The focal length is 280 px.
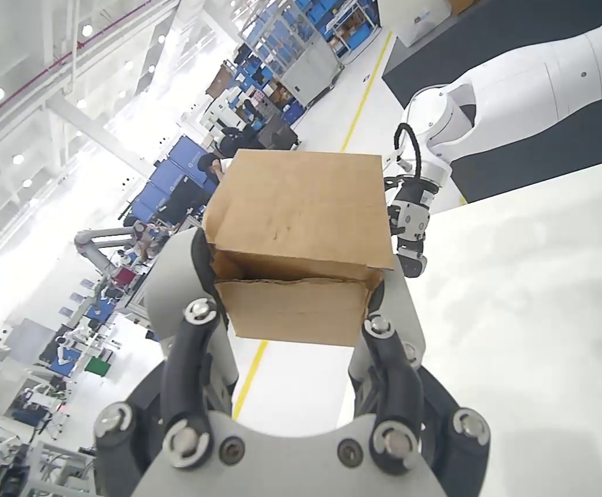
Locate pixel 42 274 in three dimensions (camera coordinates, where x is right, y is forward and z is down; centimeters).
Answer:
(-611.1, 607.7, 60.0)

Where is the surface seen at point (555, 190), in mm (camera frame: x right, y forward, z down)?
(524, 564, -120)

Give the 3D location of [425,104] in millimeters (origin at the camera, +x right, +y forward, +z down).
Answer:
(183, 414, -212)

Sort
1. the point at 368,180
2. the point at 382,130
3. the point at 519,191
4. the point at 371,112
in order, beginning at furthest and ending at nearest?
the point at 371,112 → the point at 382,130 → the point at 519,191 → the point at 368,180

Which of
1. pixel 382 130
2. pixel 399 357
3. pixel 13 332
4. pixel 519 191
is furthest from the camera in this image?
pixel 13 332

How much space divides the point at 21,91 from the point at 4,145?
3.769ft

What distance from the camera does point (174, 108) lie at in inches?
283.43

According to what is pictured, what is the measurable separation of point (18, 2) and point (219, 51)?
433.9 cm

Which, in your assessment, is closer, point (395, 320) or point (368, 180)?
point (395, 320)

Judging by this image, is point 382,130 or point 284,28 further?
point 284,28

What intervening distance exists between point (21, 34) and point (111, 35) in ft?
5.713

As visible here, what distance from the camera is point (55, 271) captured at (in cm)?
620.9

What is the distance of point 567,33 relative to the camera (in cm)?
76.4

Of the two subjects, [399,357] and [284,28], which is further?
[284,28]

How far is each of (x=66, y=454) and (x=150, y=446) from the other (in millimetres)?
4775

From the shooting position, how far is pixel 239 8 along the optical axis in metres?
6.734

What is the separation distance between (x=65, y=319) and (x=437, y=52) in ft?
27.722

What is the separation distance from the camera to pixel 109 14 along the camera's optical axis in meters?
5.553

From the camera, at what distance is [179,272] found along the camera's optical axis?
9.6 centimetres

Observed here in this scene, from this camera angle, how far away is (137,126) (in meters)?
6.787

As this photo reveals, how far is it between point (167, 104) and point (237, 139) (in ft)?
15.366

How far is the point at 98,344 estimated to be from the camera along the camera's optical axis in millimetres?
6333

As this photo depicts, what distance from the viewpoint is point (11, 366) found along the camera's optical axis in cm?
549.1
